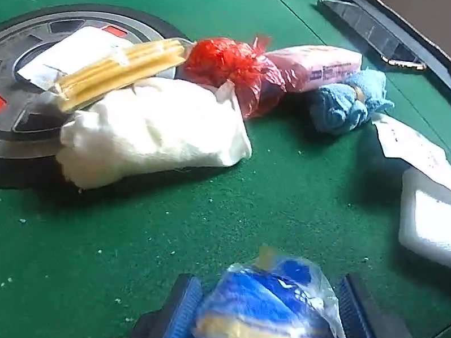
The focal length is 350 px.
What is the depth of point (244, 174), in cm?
20.6
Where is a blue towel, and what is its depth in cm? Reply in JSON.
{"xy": [335, 107], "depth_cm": 23.7}
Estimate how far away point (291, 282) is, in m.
0.118
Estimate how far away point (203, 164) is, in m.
0.188
